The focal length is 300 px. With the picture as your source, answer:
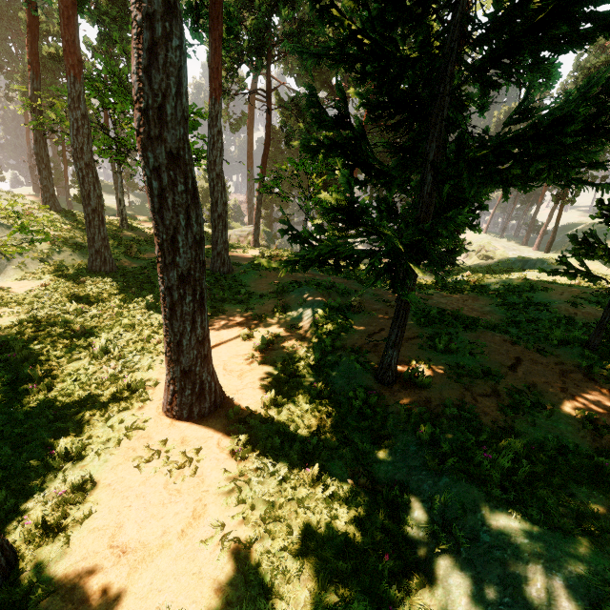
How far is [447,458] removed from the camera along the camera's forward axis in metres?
5.30

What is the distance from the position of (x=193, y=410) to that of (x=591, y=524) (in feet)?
23.2

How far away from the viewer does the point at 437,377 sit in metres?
8.34

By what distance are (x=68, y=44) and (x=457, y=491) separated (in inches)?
830

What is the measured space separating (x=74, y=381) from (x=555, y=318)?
57.2 ft

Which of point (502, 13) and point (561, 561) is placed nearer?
point (561, 561)

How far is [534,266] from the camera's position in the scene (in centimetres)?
3014

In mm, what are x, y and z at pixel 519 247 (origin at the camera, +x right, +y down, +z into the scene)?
(45408, -12183, 64438)

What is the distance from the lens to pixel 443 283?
2138cm

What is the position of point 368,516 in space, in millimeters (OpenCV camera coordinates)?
(1050, 3496, 5051)

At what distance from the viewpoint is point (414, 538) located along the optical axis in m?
4.78

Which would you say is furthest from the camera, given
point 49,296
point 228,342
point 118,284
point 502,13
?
point 118,284

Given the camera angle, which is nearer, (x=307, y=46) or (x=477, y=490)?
(x=477, y=490)

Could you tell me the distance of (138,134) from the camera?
509cm

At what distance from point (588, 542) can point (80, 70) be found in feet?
72.1

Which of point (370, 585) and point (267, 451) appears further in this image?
point (267, 451)

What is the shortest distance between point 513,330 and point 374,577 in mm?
11609

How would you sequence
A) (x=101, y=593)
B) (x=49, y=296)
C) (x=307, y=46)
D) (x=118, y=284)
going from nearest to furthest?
(x=101, y=593)
(x=49, y=296)
(x=118, y=284)
(x=307, y=46)

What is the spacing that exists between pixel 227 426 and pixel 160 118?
6.01 meters

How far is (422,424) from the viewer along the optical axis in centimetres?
620

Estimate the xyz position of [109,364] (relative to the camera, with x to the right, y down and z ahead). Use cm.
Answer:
(-568, 173, 885)

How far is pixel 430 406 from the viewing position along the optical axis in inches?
281

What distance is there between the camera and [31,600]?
3889 millimetres
